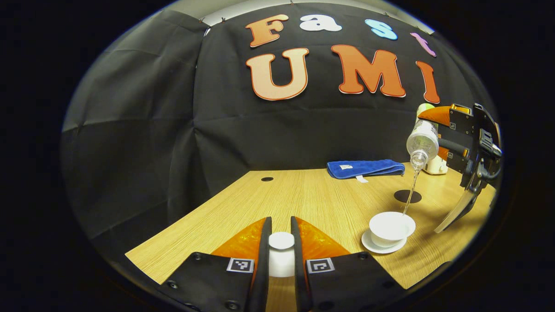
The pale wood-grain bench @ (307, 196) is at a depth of 47.0 cm.
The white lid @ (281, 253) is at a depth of 8.9 cm.
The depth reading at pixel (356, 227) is 26.3 cm.
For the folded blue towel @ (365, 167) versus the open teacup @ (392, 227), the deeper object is the folded blue towel.
